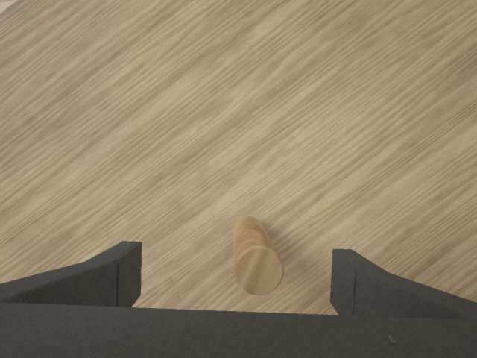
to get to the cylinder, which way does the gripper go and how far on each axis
Right: 8 mm, then up: 6 mm, then forward: 0 mm
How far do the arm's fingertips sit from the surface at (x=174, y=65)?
Approx. 145 mm
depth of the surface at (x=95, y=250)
Approx. 182 mm
